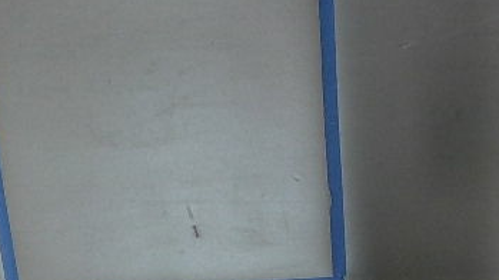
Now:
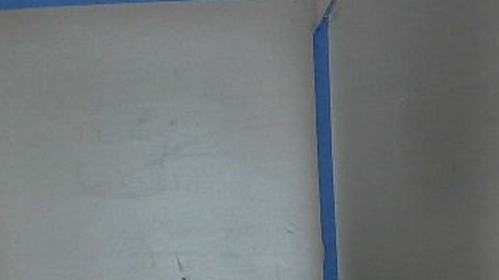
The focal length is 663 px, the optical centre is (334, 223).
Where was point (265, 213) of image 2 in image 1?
[273, 161]
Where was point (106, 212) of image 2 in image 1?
[118, 161]
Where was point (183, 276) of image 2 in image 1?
[194, 224]
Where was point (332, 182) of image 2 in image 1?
[338, 130]
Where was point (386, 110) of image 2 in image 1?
[391, 58]
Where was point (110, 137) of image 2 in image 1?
[120, 88]
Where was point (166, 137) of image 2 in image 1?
[175, 87]
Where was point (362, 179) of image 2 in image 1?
[367, 126]
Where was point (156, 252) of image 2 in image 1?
[167, 200]
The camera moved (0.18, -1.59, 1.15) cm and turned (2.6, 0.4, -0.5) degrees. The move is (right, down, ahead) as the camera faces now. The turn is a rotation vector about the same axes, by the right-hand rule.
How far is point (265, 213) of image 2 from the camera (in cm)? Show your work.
Same point in image 1: (273, 161)
Lens distortion: small
Corrected for the turn = (273, 161) rotated by (-2.6, -0.4, 0.5) degrees = (269, 191)
Disparity in y = 191 − 213 = -22 px
Pixels from centre = 191 − 223 = -32 px
Depth = (focal length × move down − pixels from centre × move ahead) / disparity = (663 × (-1.59) − (-32) × 1.15) / (-22) = (-1054.17 − (-36.8)) / (-22) = -1017.37 / (-22) = 46.2 cm
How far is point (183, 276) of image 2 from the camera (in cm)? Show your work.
Same point in image 1: (194, 224)
Lens distortion: small
Corrected for the turn = (194, 224) rotated by (-2.6, -0.4, 0.5) degrees = (189, 253)
Disparity in y = 253 − 276 = -23 px
Pixels from centre = 253 − 223 = 30 px
Depth = (focal length × move down − pixels from centre × move ahead) / disparity = (663 × (-1.59) − 30 × 1.15) / (-23) = (-1054.17 − 34.5) / (-23) = -1088.67 / (-23) = 47.3 cm
